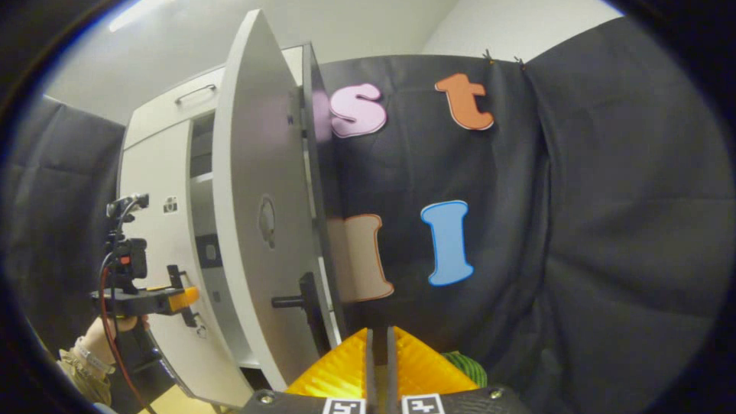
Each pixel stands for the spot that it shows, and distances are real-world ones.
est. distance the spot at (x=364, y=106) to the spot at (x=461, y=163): 0.378 meters
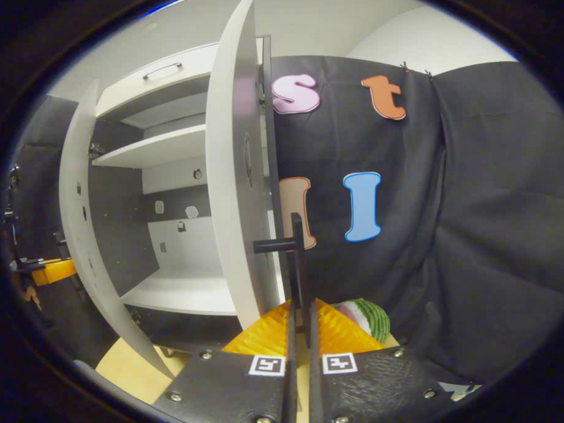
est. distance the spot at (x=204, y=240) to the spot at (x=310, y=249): 0.402 meters
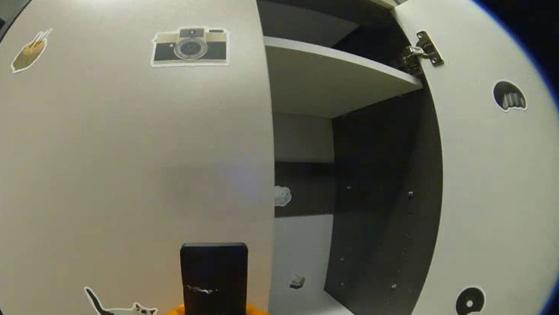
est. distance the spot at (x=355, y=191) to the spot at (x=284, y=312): 0.280 meters
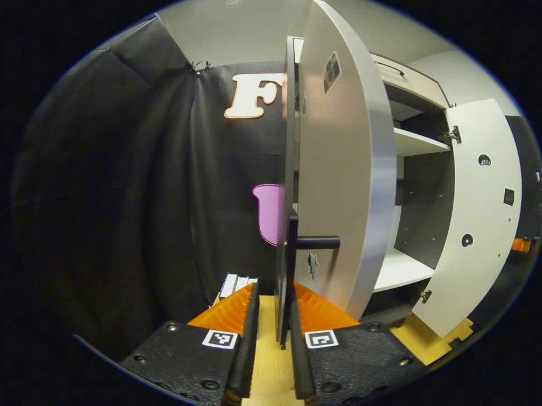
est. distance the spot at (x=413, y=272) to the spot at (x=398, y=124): 0.568 meters
